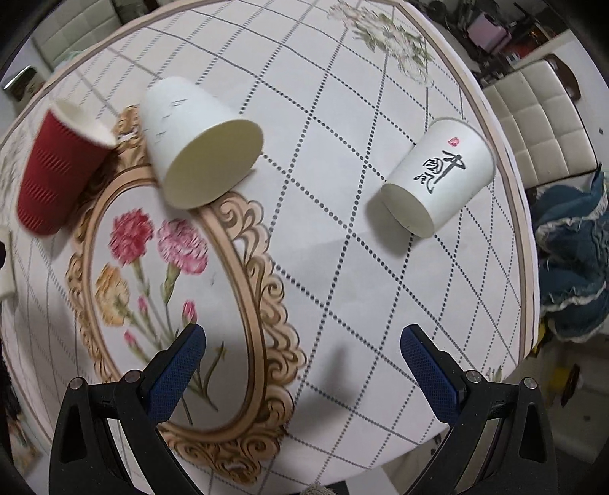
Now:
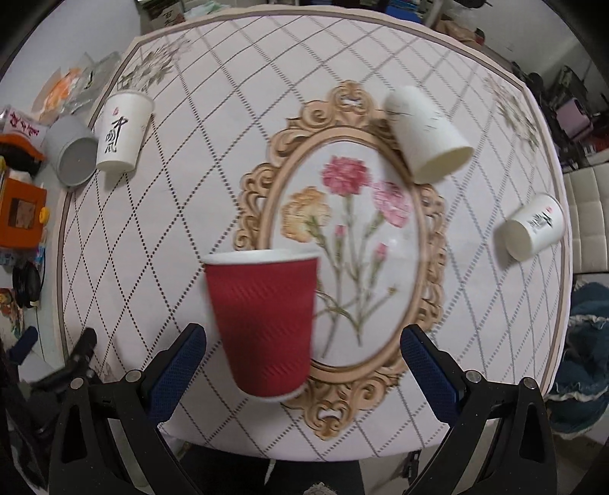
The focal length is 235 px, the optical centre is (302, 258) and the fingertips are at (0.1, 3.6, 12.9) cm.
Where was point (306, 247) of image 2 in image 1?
[124, 329]
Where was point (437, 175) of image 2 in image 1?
[224, 177]
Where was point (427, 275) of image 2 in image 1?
[259, 317]
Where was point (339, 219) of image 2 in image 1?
[136, 290]
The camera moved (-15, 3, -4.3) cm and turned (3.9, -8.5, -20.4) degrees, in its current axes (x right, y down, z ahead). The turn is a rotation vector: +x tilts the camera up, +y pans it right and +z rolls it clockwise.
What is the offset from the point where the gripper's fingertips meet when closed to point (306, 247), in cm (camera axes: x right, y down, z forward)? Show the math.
Same point in image 1: (124, 329)
Lens distortion: too large to triangulate
Depth ≈ 21.7 cm
Right of the camera = (x − centre x) × depth ÷ focal length = (306 − 302) × 21.7 ÷ 235 = 0.4 cm
Down from the camera = (y − centre y) × depth ÷ focal length = (247 − 258) × 21.7 ÷ 235 = -1.0 cm
Offset = (right, down, depth) − fingertips = (0.4, -1.0, 21.7) − (0.1, 3.6, 12.9) = (0.3, -4.6, 8.8) cm
Is that point where the fingertips would close? no
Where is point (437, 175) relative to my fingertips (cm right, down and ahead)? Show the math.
Same point in image 1: (224, 177)
Lens distortion: too large to triangulate
Depth ≈ 20.4 cm
Right of the camera ≈ 14.0 cm
Down from the camera ≈ -8.6 cm
Offset = (right, down, depth) − fingertips = (14.0, -8.6, 20.4) − (0.1, 3.6, 12.9) = (13.9, -12.2, 7.5) cm
Is that point where the fingertips would close? no
